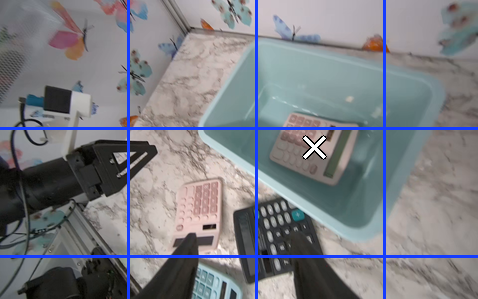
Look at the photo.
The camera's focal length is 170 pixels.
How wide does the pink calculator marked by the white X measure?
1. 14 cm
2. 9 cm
1
